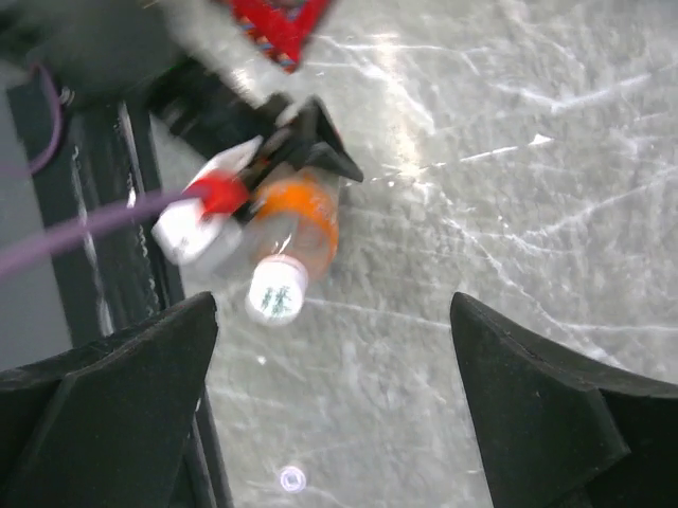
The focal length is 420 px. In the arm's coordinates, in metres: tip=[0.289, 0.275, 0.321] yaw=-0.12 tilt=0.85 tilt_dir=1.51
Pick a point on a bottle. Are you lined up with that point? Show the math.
Bottle: at (304, 215)
Going straight down, the gripper lands at: (366, 261)
Error right in the picture ≈ -0.028 m
Error up in the picture ≈ 0.037 m
Picture right, in the arm's axes = (cos(yaw), sin(yaw)) = (cos(-0.12), sin(-0.12)) = (0.993, -0.120)
Picture up, in the arm's axes = (-sin(yaw), cos(yaw)) = (0.120, 0.993)
Move = error right × picture right + error up × picture up = -0.028 × (0.993, -0.120) + 0.037 × (0.120, 0.993) = (-0.023, 0.040) m
Goal = tip + move = (0.289, 0.275) + (-0.023, 0.040) = (0.266, 0.315) m
Length of the move = √((-0.023)² + 0.040²) = 0.046 m
Lined up (within 0.02 m)? 0.046 ≥ 0.02, so no
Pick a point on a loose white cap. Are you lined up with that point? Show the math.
Loose white cap: at (291, 479)
Going straight down, the gripper lands at: (366, 261)
Error right in the picture ≈ -0.085 m
Error up in the picture ≈ -0.252 m
Picture right, in the arm's axes = (cos(yaw), sin(yaw)) = (cos(-0.12), sin(-0.12)) = (0.993, -0.120)
Picture up, in the arm's axes = (-sin(yaw), cos(yaw)) = (0.120, 0.993)
Move = error right × picture right + error up × picture up = -0.085 × (0.993, -0.120) + (-0.252) × (0.120, 0.993) = (-0.115, -0.240) m
Goal = tip + move = (0.289, 0.275) + (-0.115, -0.240) = (0.174, 0.035) m
Length of the move = √((-0.115)² + (-0.240)²) = 0.266 m
Lined up (within 0.02 m)? 0.266 ≥ 0.02, so no
